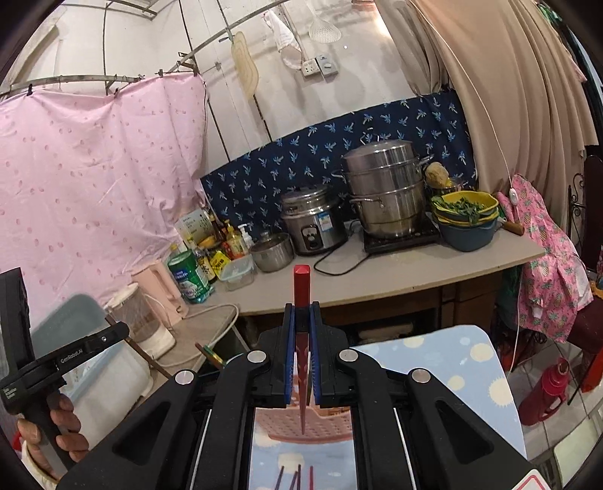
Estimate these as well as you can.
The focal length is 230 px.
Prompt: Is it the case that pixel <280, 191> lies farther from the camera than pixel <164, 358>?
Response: Yes

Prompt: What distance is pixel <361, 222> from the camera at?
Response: 0.864 meters

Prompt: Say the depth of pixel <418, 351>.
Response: 0.431 meters

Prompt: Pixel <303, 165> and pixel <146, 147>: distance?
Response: 0.808 meters

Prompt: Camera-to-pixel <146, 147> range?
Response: 0.873 meters

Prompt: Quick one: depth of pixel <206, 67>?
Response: 1.001 meters

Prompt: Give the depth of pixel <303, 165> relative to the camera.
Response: 1.094 meters

